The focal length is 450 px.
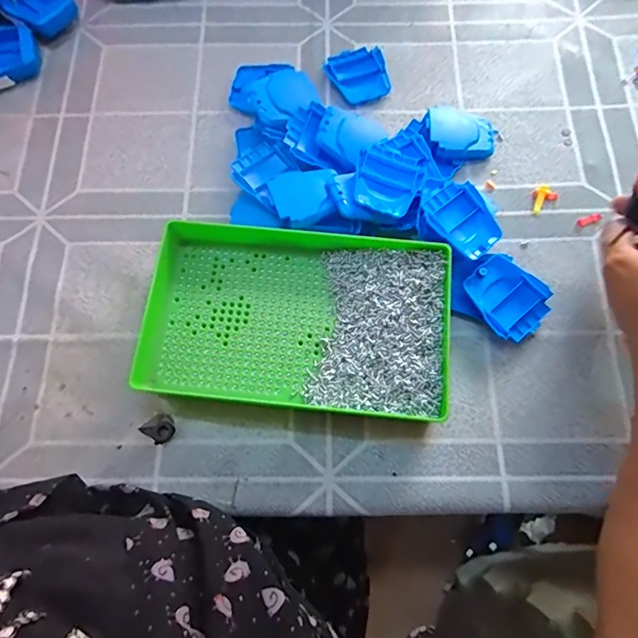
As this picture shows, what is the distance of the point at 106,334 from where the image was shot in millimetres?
389

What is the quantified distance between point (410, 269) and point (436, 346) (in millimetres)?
67

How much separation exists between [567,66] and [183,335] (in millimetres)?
455

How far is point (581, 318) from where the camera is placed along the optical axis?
0.38 metres

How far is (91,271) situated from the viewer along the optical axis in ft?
1.34

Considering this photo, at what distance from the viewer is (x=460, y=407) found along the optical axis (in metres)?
0.37

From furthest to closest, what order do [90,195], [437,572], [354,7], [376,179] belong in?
[437,572]
[354,7]
[90,195]
[376,179]

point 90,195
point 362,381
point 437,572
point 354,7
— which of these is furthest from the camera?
point 437,572

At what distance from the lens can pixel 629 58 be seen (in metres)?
0.44

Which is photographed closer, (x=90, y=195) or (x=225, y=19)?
(x=90, y=195)

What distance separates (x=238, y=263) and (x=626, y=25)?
455 millimetres

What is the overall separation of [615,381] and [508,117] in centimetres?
26.3

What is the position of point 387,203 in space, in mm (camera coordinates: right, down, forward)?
(60, -100, 391)

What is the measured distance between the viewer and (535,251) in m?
0.40

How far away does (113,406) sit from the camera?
0.37m

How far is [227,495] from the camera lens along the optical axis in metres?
0.35

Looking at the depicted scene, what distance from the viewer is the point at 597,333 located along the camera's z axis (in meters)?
0.38

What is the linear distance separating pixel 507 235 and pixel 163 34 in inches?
16.23

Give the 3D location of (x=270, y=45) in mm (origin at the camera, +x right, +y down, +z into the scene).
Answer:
(-51, -289, 476)

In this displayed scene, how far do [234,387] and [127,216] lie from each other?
0.20 metres

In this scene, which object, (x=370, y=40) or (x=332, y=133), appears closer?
(x=332, y=133)

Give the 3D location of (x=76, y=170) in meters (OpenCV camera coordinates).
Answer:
(-0.235, -0.145, 0.438)
